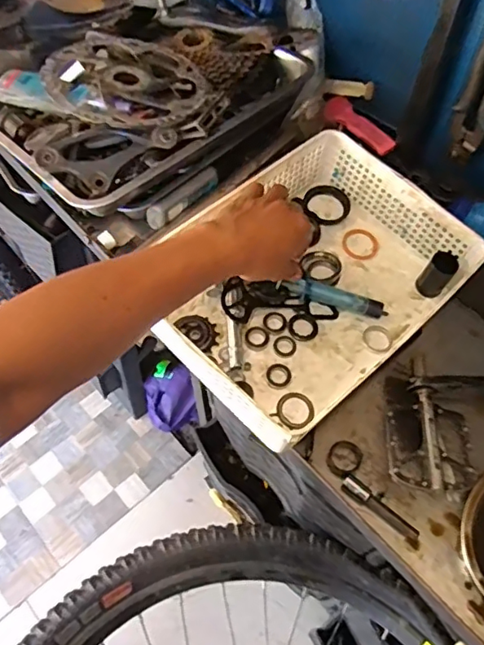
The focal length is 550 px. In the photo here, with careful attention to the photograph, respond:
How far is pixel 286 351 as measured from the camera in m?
0.599

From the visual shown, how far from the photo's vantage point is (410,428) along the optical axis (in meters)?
0.567

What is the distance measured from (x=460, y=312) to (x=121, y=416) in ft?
3.374

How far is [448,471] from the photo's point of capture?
55.4cm

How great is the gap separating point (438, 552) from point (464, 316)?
0.956 ft

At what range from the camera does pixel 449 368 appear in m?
0.621

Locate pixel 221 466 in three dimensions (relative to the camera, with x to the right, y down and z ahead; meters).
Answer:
(-0.034, 0.237, 0.898)

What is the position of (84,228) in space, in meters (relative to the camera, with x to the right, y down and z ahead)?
(-0.212, -0.127, 0.741)

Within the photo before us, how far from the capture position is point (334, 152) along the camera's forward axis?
67.3 cm

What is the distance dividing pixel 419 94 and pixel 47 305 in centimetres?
54.9

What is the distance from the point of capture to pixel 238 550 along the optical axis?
69.6cm

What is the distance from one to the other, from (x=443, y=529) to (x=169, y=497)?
956mm

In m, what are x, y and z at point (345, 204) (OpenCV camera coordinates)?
(0.133, -0.152, 0.701)

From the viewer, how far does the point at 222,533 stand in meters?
0.697

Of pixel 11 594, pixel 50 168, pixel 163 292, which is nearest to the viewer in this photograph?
pixel 163 292

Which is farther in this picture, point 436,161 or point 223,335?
point 436,161

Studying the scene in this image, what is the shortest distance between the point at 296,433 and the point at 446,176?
1.386ft

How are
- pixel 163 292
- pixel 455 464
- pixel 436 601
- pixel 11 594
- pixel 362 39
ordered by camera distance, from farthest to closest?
pixel 11 594
pixel 362 39
pixel 455 464
pixel 436 601
pixel 163 292

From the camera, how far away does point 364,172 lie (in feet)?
2.175

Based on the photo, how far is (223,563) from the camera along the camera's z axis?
691 mm

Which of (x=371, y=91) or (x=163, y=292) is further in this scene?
(x=371, y=91)

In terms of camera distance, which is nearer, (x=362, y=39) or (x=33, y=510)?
(x=362, y=39)

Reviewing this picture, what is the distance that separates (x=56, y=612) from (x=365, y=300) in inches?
20.64
